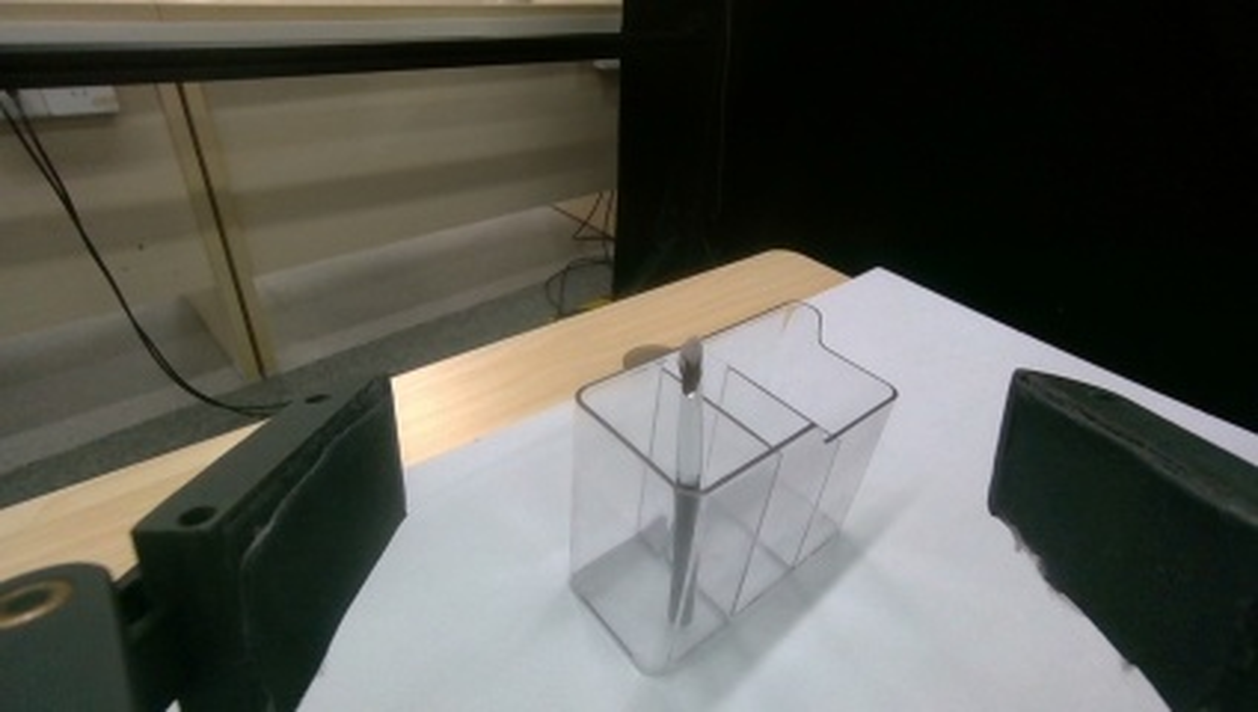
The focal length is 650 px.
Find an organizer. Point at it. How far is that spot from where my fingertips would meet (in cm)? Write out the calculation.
Where the fingertips would meet: at (685, 399), depth ≈ 11.4 cm
Organizer: at (683, 550), depth ≈ 20.5 cm
Forward = object depth - fingertip depth = 20.5 - 11.4 = 9.1 cm
Right of the fingertips ≈ 0.7 cm
Down from the fingertips ≈ 5.4 cm
Straight-line distance = sqrt(forward^2 + right^2 + down^2) = sqrt(9.1^2 + 0.7^2 + 5.4^2) = 10.6 cm
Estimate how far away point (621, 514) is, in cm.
22.0
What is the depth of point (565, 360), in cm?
44.8
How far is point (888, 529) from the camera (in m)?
0.317
